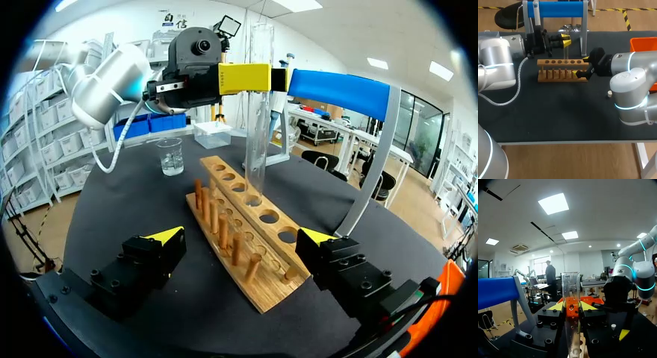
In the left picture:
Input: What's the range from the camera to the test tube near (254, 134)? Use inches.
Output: About 5.4 inches
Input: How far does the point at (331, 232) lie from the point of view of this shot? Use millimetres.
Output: About 236 millimetres
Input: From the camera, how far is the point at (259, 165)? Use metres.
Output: About 0.152 metres
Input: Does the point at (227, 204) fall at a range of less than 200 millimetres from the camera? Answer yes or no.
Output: No
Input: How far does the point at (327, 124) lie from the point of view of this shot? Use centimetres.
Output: About 154.2 centimetres
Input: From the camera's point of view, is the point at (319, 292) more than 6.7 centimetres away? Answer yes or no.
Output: Yes
